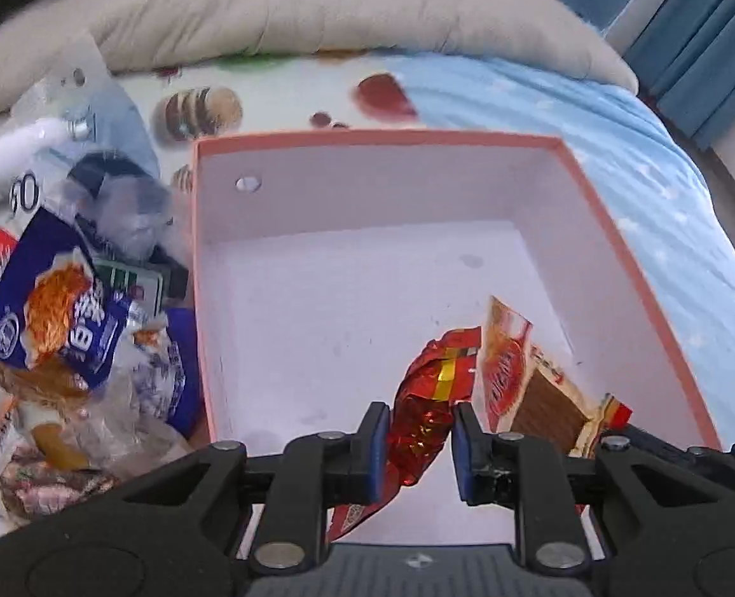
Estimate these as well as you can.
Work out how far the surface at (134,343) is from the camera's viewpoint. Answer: About 28.6 centimetres.
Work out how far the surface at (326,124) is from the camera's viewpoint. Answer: About 48.4 centimetres.
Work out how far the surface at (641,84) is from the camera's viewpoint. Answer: About 181.8 centimetres.
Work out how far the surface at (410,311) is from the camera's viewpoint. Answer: About 39.2 centimetres.
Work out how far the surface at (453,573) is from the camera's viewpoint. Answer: About 5.5 centimetres.
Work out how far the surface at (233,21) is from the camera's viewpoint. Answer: About 47.8 centimetres.
